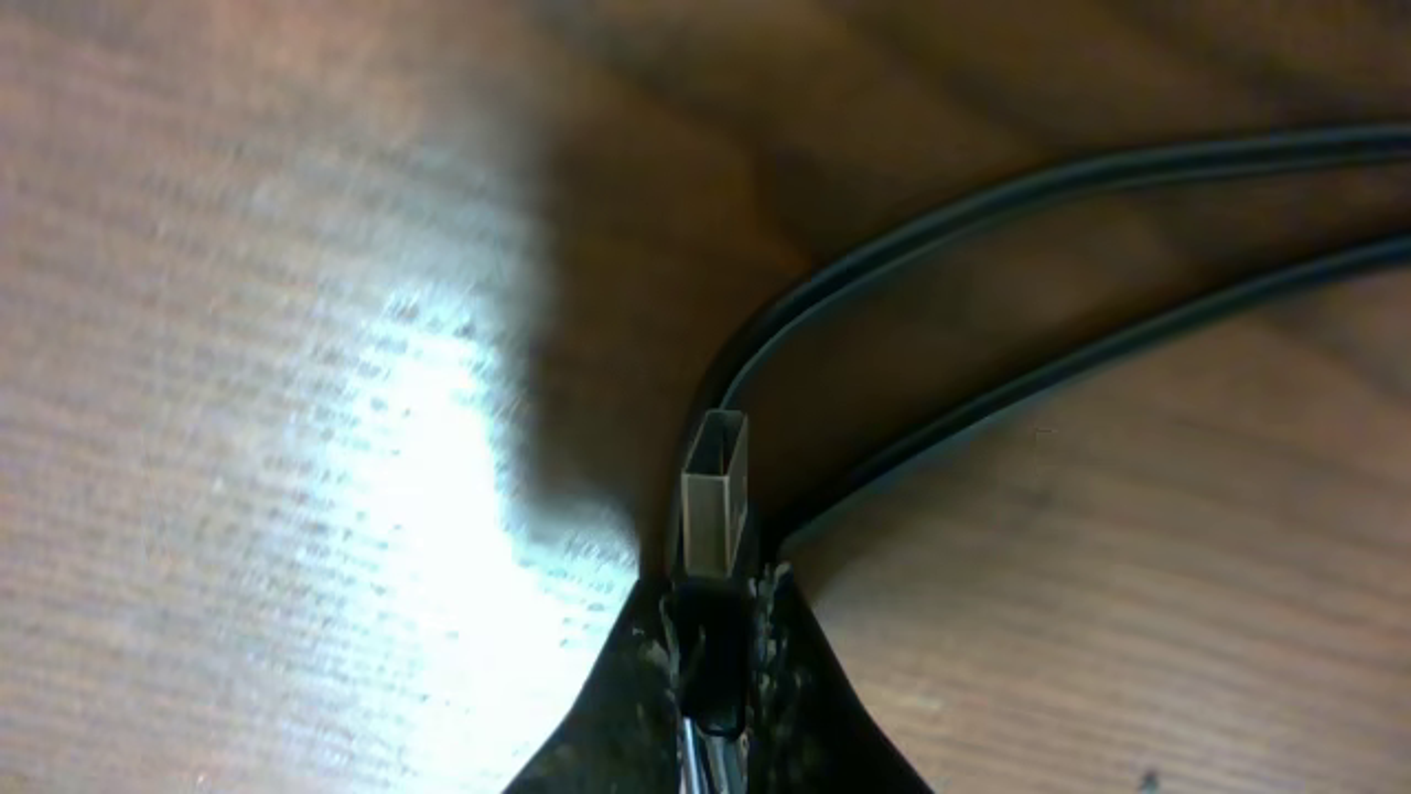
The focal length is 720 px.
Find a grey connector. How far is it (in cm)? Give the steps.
Position in the image: (717, 462)
Edge pixels: (714, 411), (714, 576)
Apparent span = 576 - 411 = 165 px
Physical span ≈ 1.9 cm
Depth = focal length × physical span / apparent span = 720 × 1.9 / 165 = 8.3 cm
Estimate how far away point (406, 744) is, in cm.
10.7
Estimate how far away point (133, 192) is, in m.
0.077
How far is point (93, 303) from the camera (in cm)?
8.1
